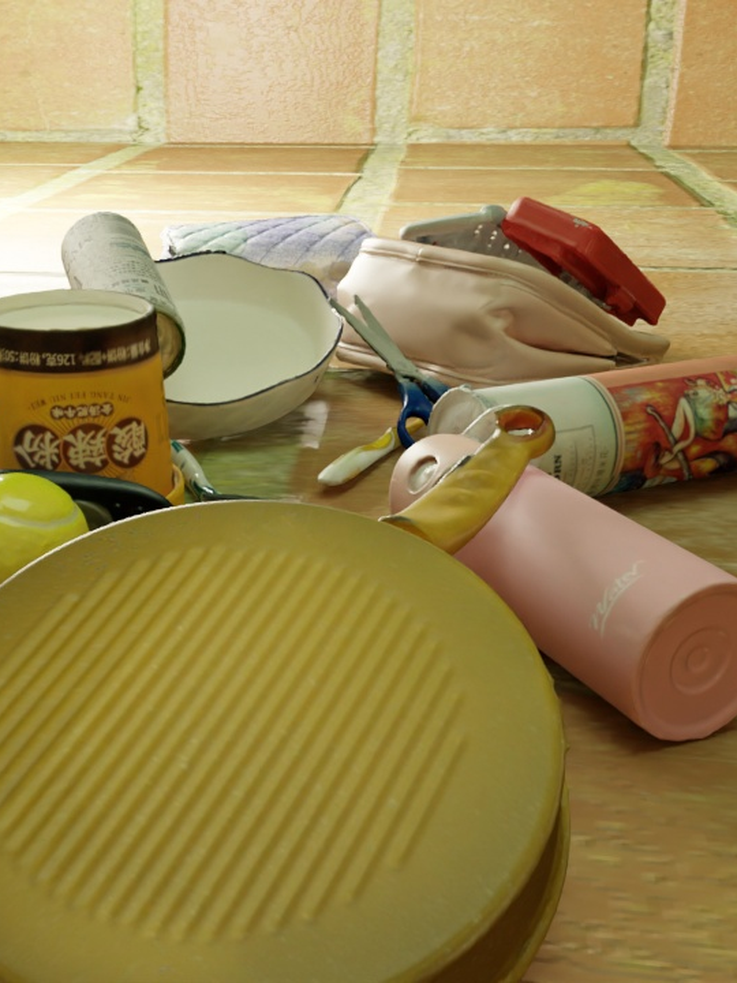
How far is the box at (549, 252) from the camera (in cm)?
95.0
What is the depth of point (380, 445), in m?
0.762
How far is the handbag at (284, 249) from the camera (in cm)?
112.7
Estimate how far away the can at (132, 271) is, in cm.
79.7
